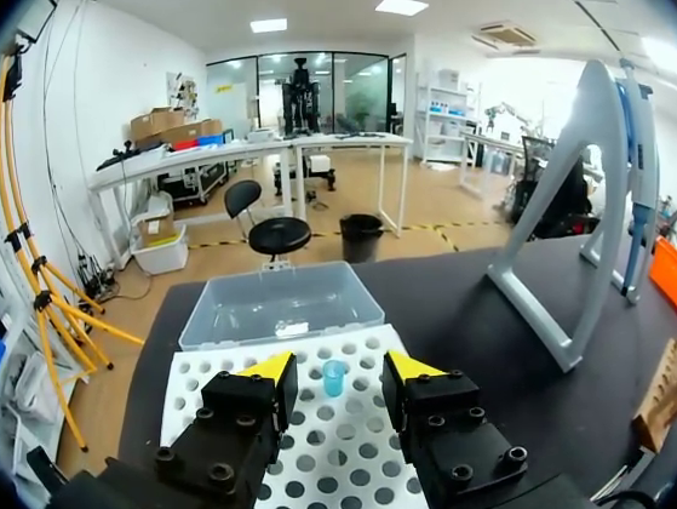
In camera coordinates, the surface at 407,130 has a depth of fourteen feet.
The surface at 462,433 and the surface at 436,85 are sixteen feet apart.
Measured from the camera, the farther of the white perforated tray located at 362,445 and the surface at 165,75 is the surface at 165,75.
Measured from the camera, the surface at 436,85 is twelve feet away.
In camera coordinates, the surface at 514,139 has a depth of nine feet.
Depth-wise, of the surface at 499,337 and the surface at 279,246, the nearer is the surface at 499,337.
